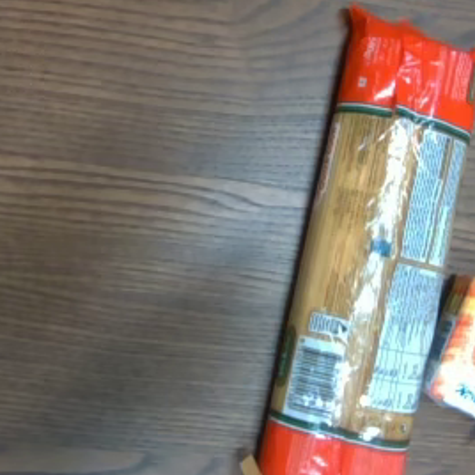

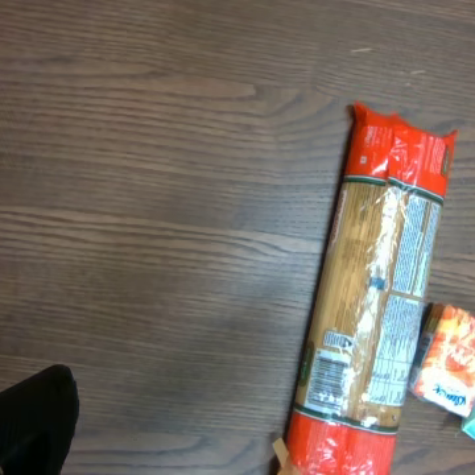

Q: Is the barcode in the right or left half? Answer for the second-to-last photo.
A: right
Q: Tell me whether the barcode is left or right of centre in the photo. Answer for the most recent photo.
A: right
